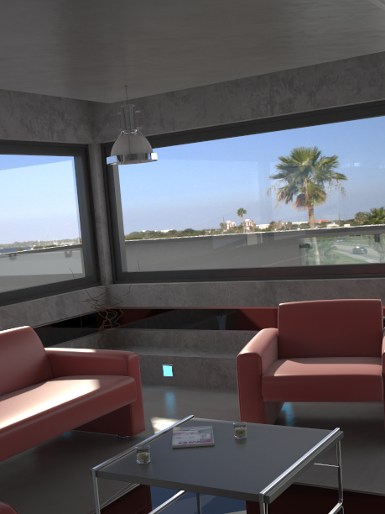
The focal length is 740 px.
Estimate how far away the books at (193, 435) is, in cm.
418.3
